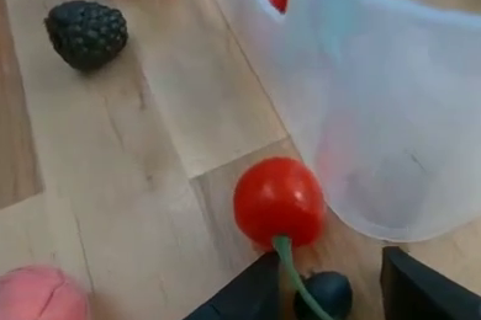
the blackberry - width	2.7cm.
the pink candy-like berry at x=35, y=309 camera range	9.0cm.
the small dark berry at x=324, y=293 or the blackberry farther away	The blackberry.
